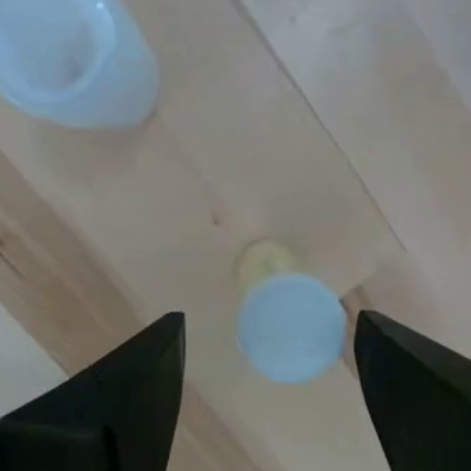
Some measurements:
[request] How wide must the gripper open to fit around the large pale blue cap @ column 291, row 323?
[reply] 2.6 cm.
